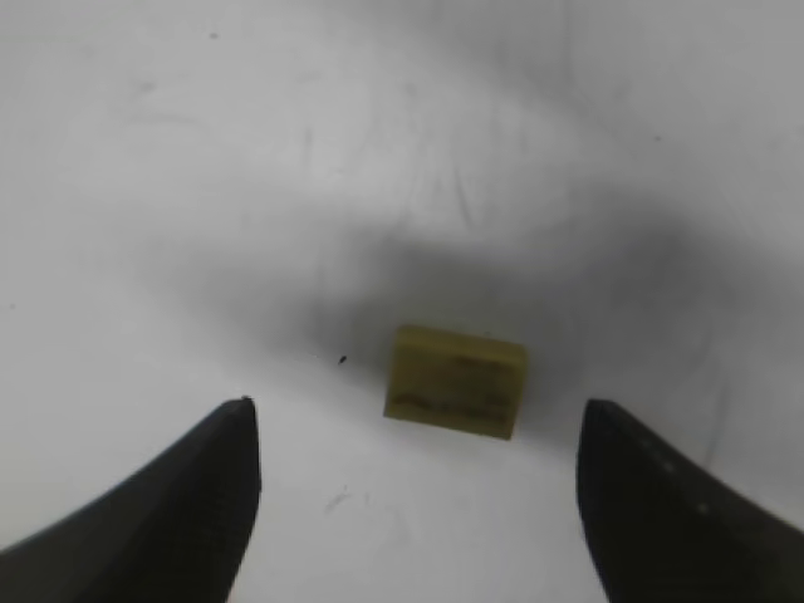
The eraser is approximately 31 millimeters in width.
